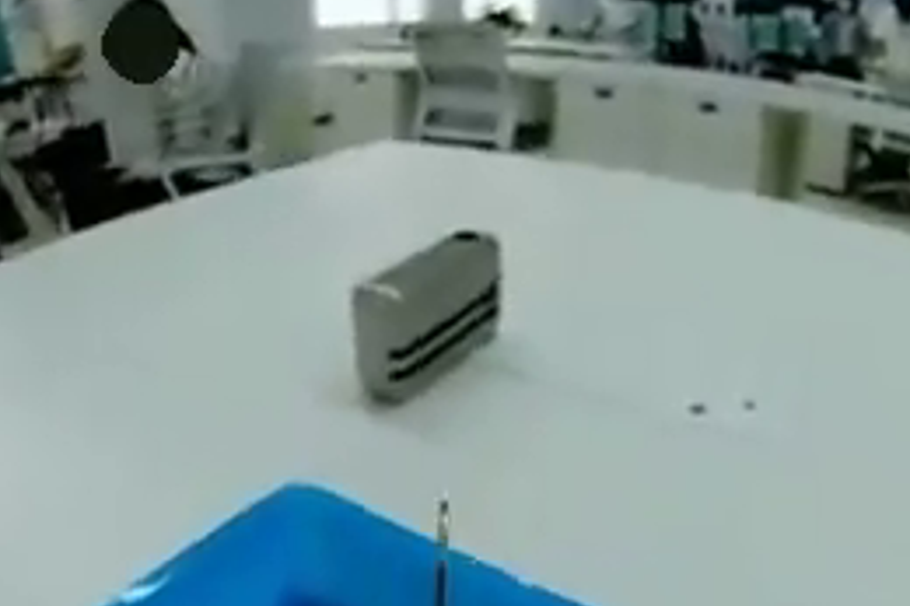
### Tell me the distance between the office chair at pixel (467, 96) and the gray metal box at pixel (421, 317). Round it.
2.65 m

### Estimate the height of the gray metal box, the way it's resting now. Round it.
0.07 m

